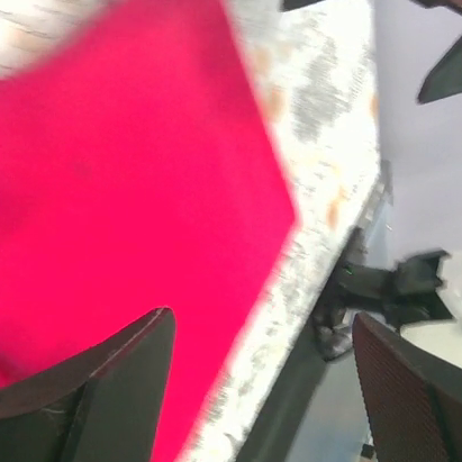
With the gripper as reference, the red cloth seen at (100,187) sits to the left.
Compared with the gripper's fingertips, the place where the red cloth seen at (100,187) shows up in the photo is higher.
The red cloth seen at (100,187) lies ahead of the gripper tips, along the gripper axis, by 7.6 cm.
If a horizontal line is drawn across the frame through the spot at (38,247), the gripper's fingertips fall below it.
